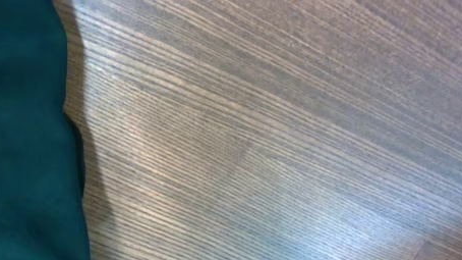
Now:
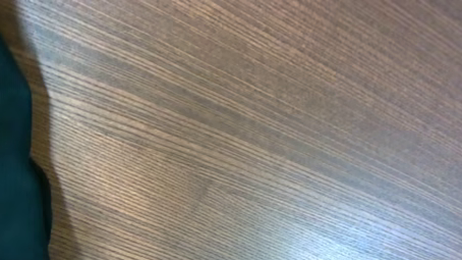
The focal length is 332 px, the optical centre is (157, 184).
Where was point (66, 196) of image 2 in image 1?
[99, 153]
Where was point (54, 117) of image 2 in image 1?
[88, 69]
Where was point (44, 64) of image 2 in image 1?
[78, 10]
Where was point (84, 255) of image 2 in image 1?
[116, 215]
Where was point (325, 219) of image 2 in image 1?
[368, 190]
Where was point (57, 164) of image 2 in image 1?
[90, 119]
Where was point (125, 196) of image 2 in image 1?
[159, 155]
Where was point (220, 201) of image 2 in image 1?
[258, 165]
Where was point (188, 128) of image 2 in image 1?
[228, 86]
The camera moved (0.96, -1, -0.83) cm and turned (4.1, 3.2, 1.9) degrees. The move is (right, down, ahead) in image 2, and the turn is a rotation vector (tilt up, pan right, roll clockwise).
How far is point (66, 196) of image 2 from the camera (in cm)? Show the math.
Match in image 1: (99, 153)
Lens distortion: small
Without the rotation = (99, 153) rotated by (-4.1, -3.2, -1.9) degrees = (79, 179)
Shift in y = 179 - 196 = -17 px
Pixels from centre = 179 - 184 = -5 px
Depth = (focal length * move down - pixels from centre * move ahead) / shift = (332 * (-1) - (-5) * (-0.83)) / (-17) = (-332 - 4.15) / (-17) = -336.15 / (-17) = 19.8 cm
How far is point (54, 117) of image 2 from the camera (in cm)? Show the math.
Match in image 1: (88, 69)
Lens distortion: small
Without the rotation = (88, 69) rotated by (-4.1, -3.2, -1.9) degrees = (67, 96)
Shift in y = 96 - 117 = -21 px
Pixels from centre = 96 - 184 = -88 px
Depth = (focal length * move down - pixels from centre * move ahead) / shift = (332 * (-1) - (-88) * (-0.83)) / (-21) = (-332 - 73.04) / (-21) = -405.04 / (-21) = 19.3 cm
